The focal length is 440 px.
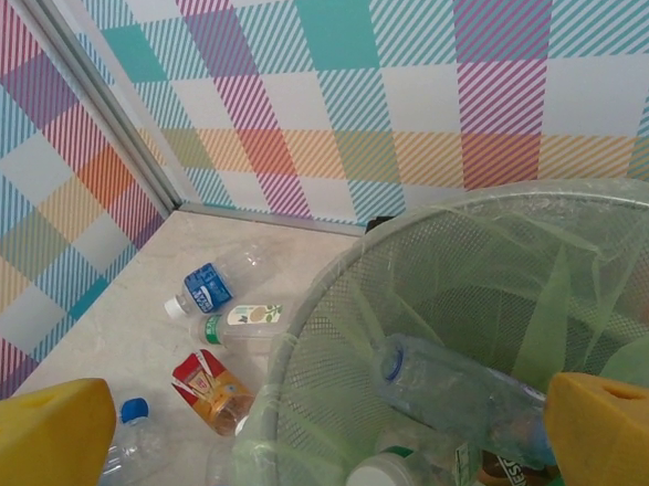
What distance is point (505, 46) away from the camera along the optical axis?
42.6cm

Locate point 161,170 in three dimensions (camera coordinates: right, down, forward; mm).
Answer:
(-324, -145, 860)

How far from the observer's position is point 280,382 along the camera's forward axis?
0.735 feet

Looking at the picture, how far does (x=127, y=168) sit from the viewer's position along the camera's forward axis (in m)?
0.830

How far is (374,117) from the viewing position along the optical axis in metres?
0.556

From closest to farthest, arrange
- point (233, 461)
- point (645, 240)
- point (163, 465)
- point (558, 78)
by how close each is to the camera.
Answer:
point (233, 461) → point (645, 240) → point (558, 78) → point (163, 465)

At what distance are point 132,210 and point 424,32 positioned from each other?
0.651 meters

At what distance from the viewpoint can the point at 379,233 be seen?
27.3 centimetres

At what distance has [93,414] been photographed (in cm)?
8.6

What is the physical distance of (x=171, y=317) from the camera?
62.0cm

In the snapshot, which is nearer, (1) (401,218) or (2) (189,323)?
(1) (401,218)

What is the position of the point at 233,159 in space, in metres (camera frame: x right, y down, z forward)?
(-0.155, -0.143, 0.742)

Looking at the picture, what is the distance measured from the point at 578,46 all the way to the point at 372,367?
0.351 m

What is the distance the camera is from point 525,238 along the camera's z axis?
277 mm

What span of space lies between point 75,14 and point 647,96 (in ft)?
2.458

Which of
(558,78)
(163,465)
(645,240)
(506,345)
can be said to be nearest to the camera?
(645,240)

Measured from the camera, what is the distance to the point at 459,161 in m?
0.550

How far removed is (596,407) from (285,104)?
1.901 feet

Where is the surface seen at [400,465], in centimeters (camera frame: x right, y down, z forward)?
(4.7, 13.7, 26.8)

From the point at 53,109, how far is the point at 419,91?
23.01 inches

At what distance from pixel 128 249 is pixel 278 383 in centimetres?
73.7

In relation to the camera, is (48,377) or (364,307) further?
(48,377)

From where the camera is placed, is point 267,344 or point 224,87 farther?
point 224,87
